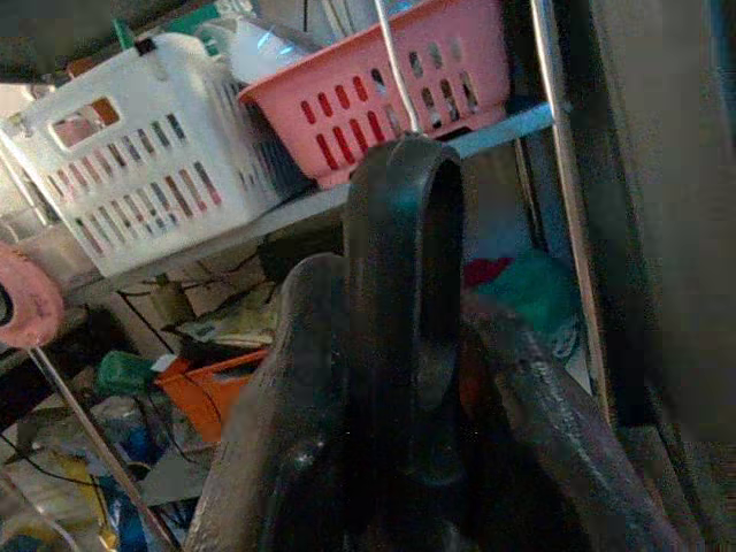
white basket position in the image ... [150, 162]
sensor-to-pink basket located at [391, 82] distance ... 43.6 cm
